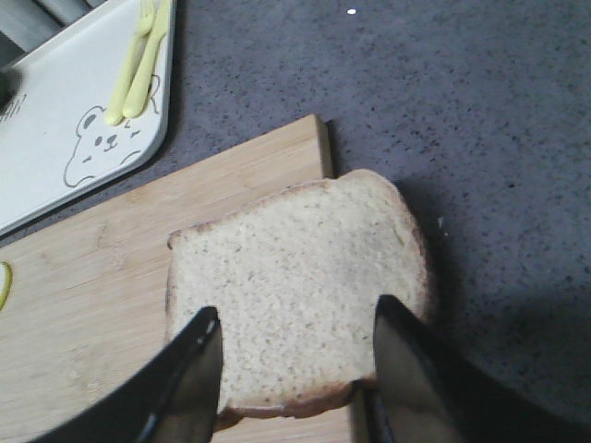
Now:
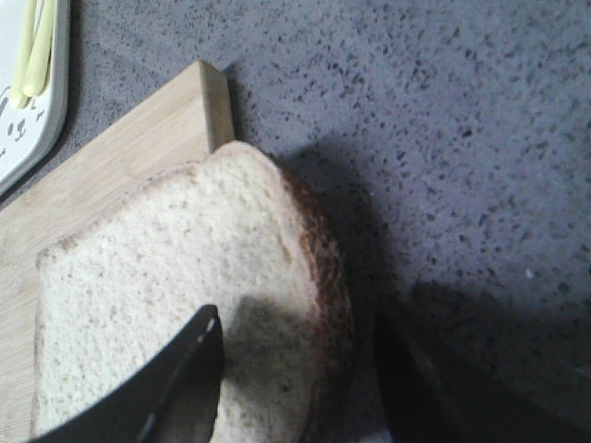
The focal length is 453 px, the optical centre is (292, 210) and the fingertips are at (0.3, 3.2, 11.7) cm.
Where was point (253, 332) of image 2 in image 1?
[375, 286]
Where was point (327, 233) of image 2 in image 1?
[425, 232]
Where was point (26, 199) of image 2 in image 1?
[130, 197]
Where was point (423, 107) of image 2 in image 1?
[482, 166]
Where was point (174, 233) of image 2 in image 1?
[309, 223]
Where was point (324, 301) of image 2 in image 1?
[428, 268]
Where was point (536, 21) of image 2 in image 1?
[558, 125]
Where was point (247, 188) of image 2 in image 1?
[371, 199]
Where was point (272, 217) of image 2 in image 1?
[390, 217]
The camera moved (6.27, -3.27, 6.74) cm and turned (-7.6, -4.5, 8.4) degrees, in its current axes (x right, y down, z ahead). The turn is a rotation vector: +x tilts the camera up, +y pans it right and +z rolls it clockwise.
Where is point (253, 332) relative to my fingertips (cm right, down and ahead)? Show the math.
Same point in image 1: (375, 286)
Lens distortion: small
Corrected for the turn = (375, 286) rotated by (7.6, 4.5, -8.4) degrees = (417, 211)
Parallax in x = 417 − 253 = 164 px
Pixels from centre = 417 − 292 = 125 px
Depth = (focal length × move right − pixels from centre × move ahead) ÷ parallax = (453 × 6.27 − 125 × 6.74) ÷ 164 = (2840.31 − 842.5) ÷ 164 = 1997.81 ÷ 164 = 12.2 cm
Right of the camera = (x − centre x) × depth ÷ focal length = (253 − 292) × 12.2 ÷ 453 = -1.1 cm
Down from the camera = (y − centre y) × depth ÷ focal length = (332 − 210) × 12.2 ÷ 453 = 3.3 cm
From the fingertips = (right, down, depth) − fingertips = (-1.1, 3.3, 12.2) − (0.3, 3.2, 11.7) = (-1.4, 0.1, 0.5) cm
Would the fingertips close on that exact spot? yes
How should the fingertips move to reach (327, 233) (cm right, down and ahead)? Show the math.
Same point in image 1: (425, 232)
Lens distortion: small
Corrected for the turn = (425, 232) rotated by (7.6, 4.5, -8.4) degrees = (463, 149)
Parallax in x = 463 − 327 = 136 px
Pixels from centre = 463 − 292 = 171 px
Depth = (focal length × move right − pixels from centre × move ahead) ÷ parallax = (453 × 6.27 − 171 × 6.74) ÷ 136 = (2840.31 − 1152.54) ÷ 136 = 1687.77 ÷ 136 = 12.4 cm
Right of the camera = (x − centre x) × depth ÷ focal length = (327 − 292) × 12.4 ÷ 453 = 1.0 cm
Down from the camera = (y − centre y) × depth ÷ focal length = (233 − 210) × 12.4 ÷ 453 = 0.6 cm
From the fingertips = (right, down, depth) − fingertips = (1.0, 0.6, 12.4) − (0.3, 3.2, 11.7) = (0.7, -2.6, 0.7) cm
Would the fingertips close on that exact spot? no
